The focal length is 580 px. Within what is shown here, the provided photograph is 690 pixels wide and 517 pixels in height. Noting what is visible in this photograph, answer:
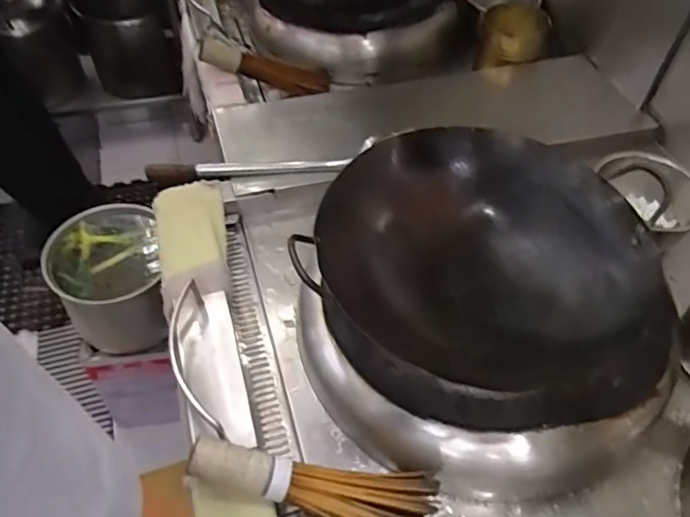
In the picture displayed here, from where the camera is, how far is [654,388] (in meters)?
0.734

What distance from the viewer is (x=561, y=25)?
4.929 feet

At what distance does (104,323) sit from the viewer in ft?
4.220

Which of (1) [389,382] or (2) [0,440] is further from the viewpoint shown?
(1) [389,382]

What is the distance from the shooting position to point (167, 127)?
8.708 ft

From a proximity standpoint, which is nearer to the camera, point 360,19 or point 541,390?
point 541,390

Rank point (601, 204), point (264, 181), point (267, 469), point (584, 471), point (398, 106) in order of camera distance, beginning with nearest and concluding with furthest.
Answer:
point (267, 469) < point (584, 471) < point (601, 204) < point (264, 181) < point (398, 106)

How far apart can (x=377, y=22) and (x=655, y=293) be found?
3.112 feet

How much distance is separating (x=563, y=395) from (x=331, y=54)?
1.009 m

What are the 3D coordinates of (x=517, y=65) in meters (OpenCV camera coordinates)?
(0.419, -0.469, 1.410)

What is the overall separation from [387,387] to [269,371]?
21.8 centimetres

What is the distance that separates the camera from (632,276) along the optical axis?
77.2 cm

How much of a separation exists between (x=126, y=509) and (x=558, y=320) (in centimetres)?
64.8

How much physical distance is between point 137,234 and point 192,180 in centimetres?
29.3

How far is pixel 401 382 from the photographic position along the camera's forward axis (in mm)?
755

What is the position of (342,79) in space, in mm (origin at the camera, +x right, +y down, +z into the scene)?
(-7, -442, 1423)

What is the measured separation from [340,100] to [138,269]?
1.908ft

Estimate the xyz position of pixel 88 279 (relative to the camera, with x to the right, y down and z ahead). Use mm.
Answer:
(-552, 46, 1221)

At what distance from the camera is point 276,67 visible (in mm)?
1357

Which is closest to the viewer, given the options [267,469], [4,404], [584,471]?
[4,404]

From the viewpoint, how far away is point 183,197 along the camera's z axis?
1.057 meters

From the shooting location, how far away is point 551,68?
1355mm

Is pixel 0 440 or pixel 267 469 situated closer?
pixel 0 440
